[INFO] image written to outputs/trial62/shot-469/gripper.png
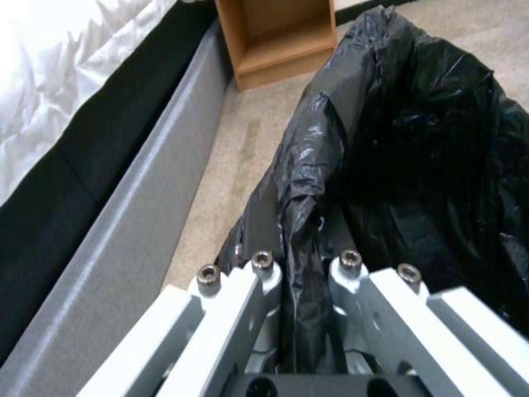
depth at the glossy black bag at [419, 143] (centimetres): 16.9
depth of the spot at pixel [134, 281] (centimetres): 53.5
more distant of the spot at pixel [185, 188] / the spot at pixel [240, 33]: spot at pixel [240, 33]
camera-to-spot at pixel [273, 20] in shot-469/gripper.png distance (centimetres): 121.6
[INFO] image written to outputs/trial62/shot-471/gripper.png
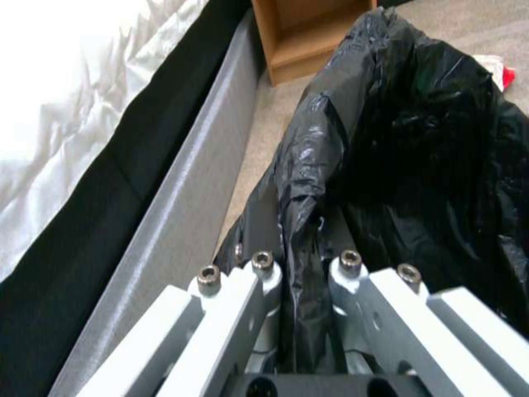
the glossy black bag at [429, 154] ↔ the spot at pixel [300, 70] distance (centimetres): 91.9
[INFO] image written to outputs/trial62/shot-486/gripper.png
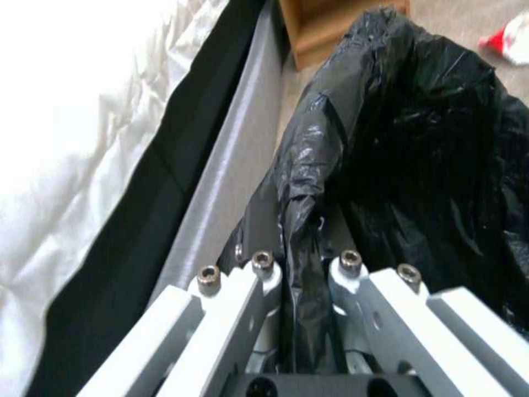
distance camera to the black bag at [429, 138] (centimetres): 16.5
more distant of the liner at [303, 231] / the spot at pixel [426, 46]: spot at pixel [426, 46]
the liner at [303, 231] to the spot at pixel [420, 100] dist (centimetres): 10.9
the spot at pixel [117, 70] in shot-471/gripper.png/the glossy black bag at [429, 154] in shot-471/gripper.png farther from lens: spot at pixel [117, 70] in shot-471/gripper.png
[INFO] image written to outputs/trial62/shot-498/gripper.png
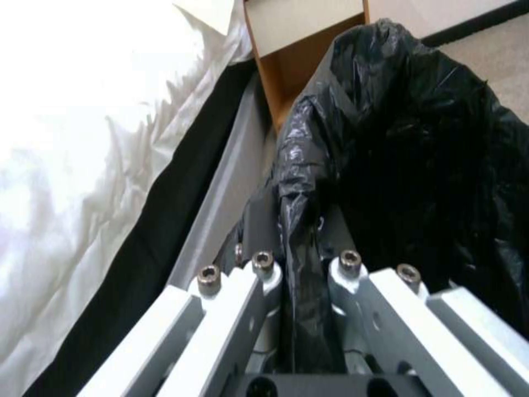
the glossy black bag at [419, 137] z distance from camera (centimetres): 16.2
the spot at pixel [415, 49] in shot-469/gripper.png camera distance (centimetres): 14.7
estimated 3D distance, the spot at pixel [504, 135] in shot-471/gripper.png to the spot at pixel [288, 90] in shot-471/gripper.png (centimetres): 88.5
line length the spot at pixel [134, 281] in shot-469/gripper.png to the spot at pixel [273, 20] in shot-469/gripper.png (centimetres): 104.2
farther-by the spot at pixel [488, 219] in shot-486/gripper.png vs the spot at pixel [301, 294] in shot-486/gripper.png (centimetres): 8.6
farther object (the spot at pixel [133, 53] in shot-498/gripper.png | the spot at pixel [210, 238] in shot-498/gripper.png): spot at pixel [210, 238] in shot-498/gripper.png
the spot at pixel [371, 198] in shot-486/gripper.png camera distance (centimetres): 17.5
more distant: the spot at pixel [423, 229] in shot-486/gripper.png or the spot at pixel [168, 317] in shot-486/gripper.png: spot at pixel [423, 229] in shot-486/gripper.png
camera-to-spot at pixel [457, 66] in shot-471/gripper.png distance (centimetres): 15.7
